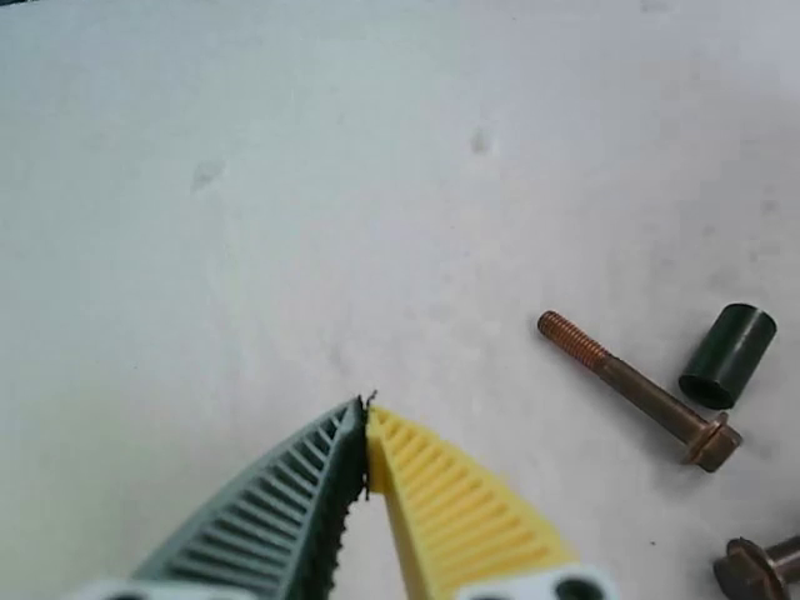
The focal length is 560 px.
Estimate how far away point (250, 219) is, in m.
0.269
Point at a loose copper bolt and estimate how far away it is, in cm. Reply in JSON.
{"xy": [636, 390], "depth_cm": 18.5}
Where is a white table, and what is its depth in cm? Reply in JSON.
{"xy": [250, 188], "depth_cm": 27.9}
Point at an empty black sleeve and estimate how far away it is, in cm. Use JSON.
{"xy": [728, 356], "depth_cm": 17.9}
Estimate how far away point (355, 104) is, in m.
0.296
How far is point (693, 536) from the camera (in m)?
0.168
